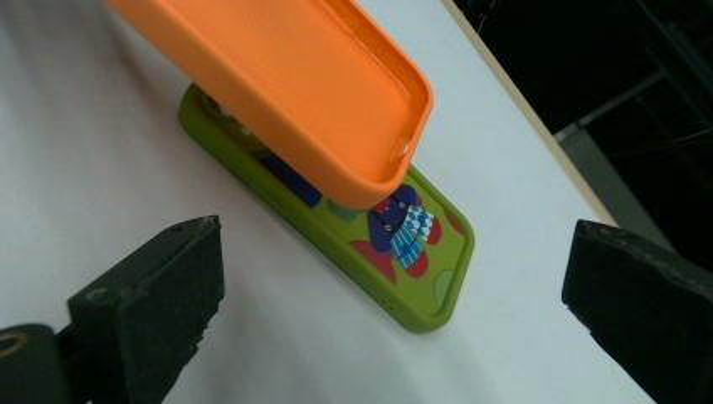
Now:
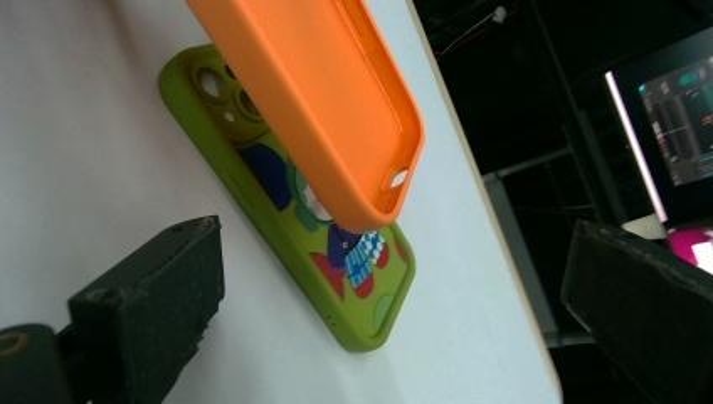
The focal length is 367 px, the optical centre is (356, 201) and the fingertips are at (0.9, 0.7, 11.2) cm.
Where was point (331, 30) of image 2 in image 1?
[310, 18]
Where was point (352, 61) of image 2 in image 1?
[337, 42]
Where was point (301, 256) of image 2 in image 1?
[341, 246]
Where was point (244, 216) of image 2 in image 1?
[280, 218]
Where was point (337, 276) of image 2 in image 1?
[384, 260]
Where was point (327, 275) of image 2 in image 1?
[372, 260]
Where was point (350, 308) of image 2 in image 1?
[404, 289]
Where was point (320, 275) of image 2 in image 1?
[365, 261]
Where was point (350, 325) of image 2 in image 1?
[407, 306]
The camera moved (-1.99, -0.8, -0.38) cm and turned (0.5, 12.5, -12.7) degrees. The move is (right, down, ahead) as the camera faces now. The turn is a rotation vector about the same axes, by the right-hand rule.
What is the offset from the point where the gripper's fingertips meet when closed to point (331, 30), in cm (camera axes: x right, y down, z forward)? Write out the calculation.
In image 1: (310, 18)
Lens distortion: small
Without the rotation = (310, 18) rotated by (-0.5, -12.5, 12.7) degrees = (270, 0)
Shift in x = 270 - 331 = -61 px
Pixels from centre = 270 - 356 = -86 px
Depth = (focal length * move right - pixels from centre * move ahead) / shift = (367 * (-1.99) - (-86) * (-0.38)) / (-61) = (-730.33 - 32.68) / (-61) = -763.01 / (-61) = 12.5 cm
Right of the camera = (x - centre x) * depth / focal length = (331 - 356) * 12.5 / 367 = -0.9 cm
Down from the camera = (y - centre y) * depth / focal length = (30 - 201) * 12.5 / 367 = -5.8 cm
Offset = (right, down, depth) - fingertips = (-0.9, -5.8, 12.5) - (0.9, 0.7, 11.2) = (-1.8, -6.5, 1.3) cm
Between the fingers? no
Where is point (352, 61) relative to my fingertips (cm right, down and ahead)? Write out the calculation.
In image 1: (337, 42)
Lens distortion: small
Without the rotation = (337, 42) rotated by (-0.5, -12.5, 12.7) degrees = (292, 33)
Shift in x = 292 - 352 = -60 px
Pixels from centre = 292 - 356 = -64 px
Depth = (focal length * move right - pixels from centre * move ahead) / shift = (367 * (-1.99) - (-64) * (-0.38)) / (-60) = (-730.33 - 24.32) / (-60) = -754.65 / (-60) = 12.6 cm
Right of the camera = (x - centre x) * depth / focal length = (352 - 356) * 12.6 / 367 = -0.1 cm
Down from the camera = (y - centre y) * depth / focal length = (61 - 201) * 12.6 / 367 = -4.8 cm
Offset = (right, down, depth) - fingertips = (-0.1, -4.8, 12.6) - (0.9, 0.7, 11.2) = (-1.0, -5.5, 1.4) cm
Between the fingers? no
